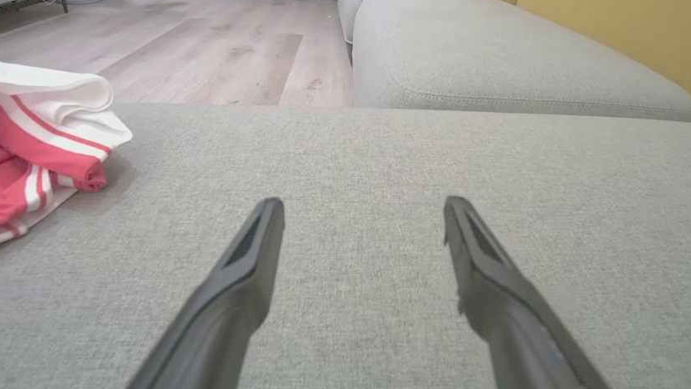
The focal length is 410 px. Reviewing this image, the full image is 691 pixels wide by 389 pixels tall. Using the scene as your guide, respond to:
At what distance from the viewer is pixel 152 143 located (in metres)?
0.33

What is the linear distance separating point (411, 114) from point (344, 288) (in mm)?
252

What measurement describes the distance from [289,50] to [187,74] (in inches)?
21.46

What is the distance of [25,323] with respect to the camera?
0.610 ft

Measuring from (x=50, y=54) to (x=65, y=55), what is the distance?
0.09 metres

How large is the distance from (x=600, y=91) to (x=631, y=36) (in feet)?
1.37

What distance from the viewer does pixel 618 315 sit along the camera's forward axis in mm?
193

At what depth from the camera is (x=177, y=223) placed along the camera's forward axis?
0.24m

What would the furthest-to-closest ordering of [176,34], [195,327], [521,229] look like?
[176,34]
[521,229]
[195,327]

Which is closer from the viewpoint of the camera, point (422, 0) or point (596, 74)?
point (596, 74)

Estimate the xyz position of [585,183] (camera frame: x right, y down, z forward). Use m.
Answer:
(0.174, -0.008, 0.286)

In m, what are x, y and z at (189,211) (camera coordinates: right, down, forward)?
(-0.094, 0.010, 0.251)

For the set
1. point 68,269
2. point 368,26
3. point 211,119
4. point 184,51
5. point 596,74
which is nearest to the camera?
point 68,269

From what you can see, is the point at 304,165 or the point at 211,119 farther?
the point at 211,119

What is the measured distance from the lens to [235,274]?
3.16 inches

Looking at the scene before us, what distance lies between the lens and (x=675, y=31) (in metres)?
0.75

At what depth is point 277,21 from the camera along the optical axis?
8.225ft

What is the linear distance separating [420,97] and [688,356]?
1.573 ft

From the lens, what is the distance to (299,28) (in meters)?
2.37

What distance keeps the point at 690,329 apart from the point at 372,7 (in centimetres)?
122.5

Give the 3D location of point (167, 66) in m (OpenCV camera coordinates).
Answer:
(-0.727, -0.522, 1.658)

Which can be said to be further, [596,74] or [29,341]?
[596,74]

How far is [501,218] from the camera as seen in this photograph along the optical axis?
0.25 metres
